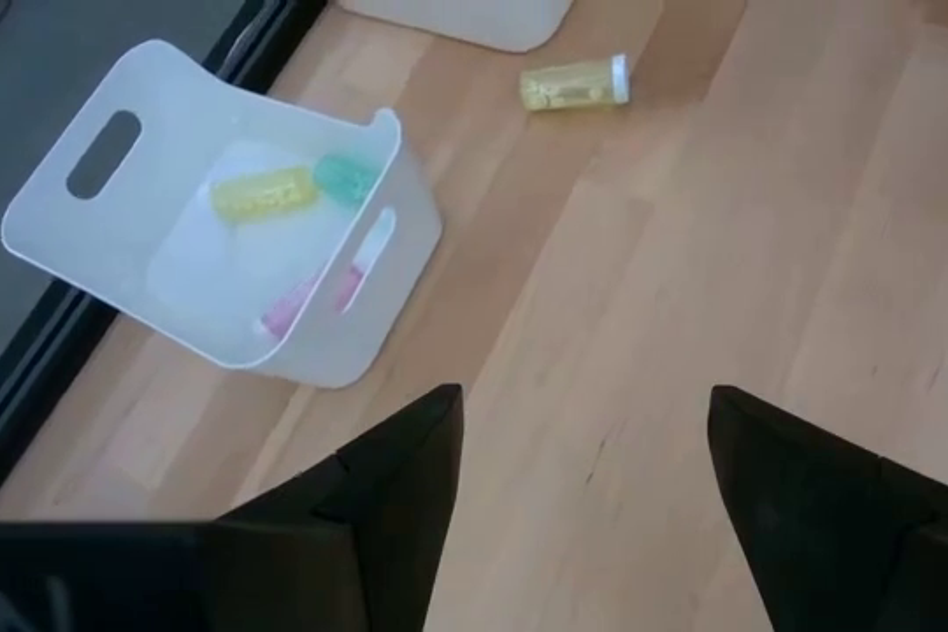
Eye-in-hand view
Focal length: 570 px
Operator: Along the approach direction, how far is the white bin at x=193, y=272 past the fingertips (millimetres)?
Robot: 244 millimetres more.
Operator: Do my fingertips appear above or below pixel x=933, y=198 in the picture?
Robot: In the picture, the fingertips are below pixel x=933, y=198.
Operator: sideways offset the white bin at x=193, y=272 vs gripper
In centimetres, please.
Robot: That's 22.2 centimetres to the left.
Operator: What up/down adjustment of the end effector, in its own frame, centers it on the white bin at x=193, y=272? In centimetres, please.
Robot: You'd move 3.7 centimetres down.
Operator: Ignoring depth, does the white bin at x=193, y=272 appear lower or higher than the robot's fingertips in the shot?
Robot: The white bin at x=193, y=272 is higher in the shot.
